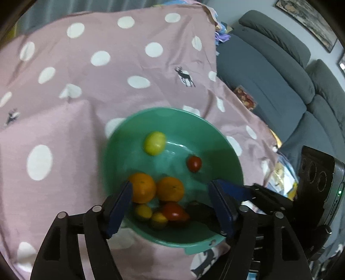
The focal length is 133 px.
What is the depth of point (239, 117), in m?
0.510
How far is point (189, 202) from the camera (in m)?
0.212
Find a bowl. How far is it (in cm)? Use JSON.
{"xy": [228, 151], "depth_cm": 21.9}
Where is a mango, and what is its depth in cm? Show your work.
Location: (155, 143)
Edges: (152, 155), (157, 131)
Apparent size = sqrt((157 - 152)^2 + (155 - 131)^2) = 25 px
Physical size ≈ 4.3 cm
Depth = focal length * physical size / apparent size = 133 * 4.3 / 25 = 22.9 cm
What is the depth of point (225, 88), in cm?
54.5
